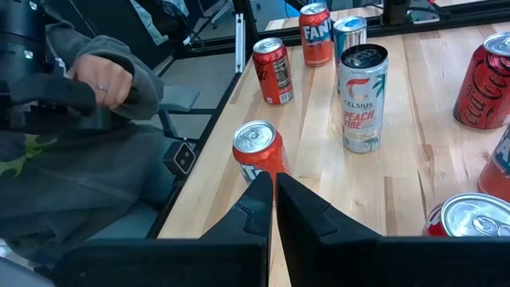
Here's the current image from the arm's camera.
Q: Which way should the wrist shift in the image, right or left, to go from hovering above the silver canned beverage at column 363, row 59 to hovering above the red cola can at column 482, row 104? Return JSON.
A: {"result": "right"}
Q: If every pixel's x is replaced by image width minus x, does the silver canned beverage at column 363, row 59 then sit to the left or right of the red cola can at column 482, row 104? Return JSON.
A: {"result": "right"}
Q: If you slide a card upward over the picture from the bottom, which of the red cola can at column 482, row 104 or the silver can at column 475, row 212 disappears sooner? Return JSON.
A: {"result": "the silver can"}
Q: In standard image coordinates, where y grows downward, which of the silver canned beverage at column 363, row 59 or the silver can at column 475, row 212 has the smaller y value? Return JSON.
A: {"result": "the silver canned beverage"}
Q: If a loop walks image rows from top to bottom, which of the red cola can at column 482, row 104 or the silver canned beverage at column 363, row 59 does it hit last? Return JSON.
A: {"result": "the red cola can"}
